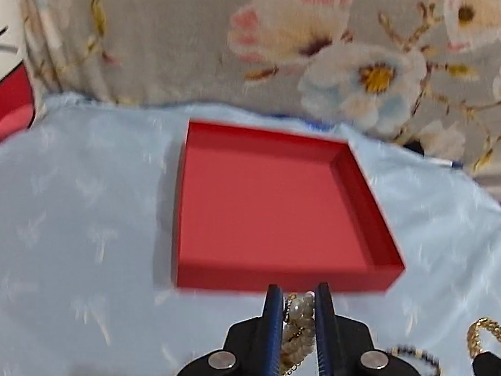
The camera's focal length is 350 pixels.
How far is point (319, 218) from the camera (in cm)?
45.3
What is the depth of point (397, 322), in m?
0.362
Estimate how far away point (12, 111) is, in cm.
36.3
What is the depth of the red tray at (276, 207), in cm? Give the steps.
Actual span ≈ 25.2 cm
Opposite edges: (178, 204), (382, 215)
Span in the image = √((382 − 178)² + (215 − 204)²) = 204 px
Depth = focal length × actual span / span in the image = 350 × 25.2 / 204 = 43.2 cm
